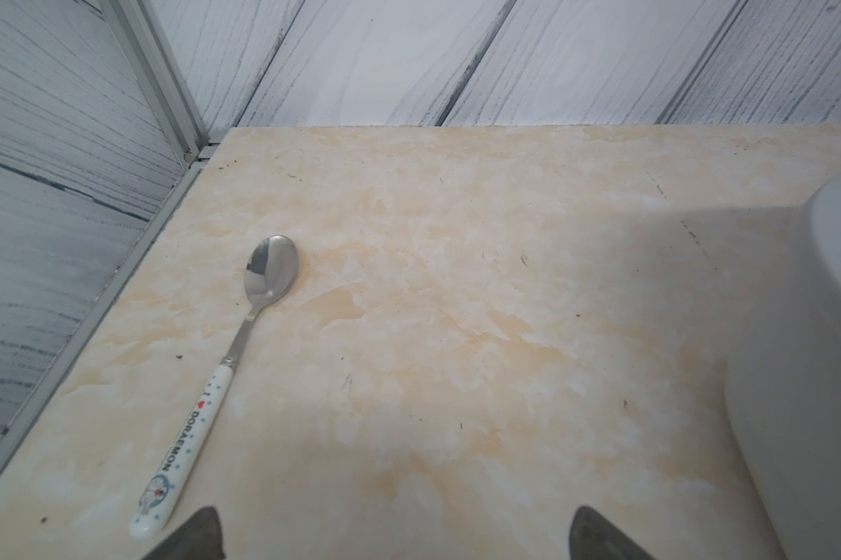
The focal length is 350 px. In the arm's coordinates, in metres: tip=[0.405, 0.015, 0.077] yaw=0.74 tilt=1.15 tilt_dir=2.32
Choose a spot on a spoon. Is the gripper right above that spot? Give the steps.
Spoon: pixel (273, 267)
Where the gripper would land: (389, 553)
Offset right in the image ≈ -0.072 m
Offset up in the image ≈ 0.146 m
Image right, in the arm's axes = (cos(yaw), sin(yaw)) = (cos(0.74), sin(0.74)) = (0.738, 0.674)
Image up, in the arm's axes = (-sin(yaw), cos(yaw)) = (-0.674, 0.738)
Move = offset right × image right + offset up × image up = -0.072 × (0.738, 0.674) + 0.146 × (-0.674, 0.738) = (-0.152, 0.059) m
New position = tip + move = (0.405, 0.015) + (-0.152, 0.059) = (0.253, 0.074) m
Length of the move = √((-0.152)² + 0.059²) = 0.163 m
Lined up (within 0.02 m)? 0.163 ≥ 0.02, so no
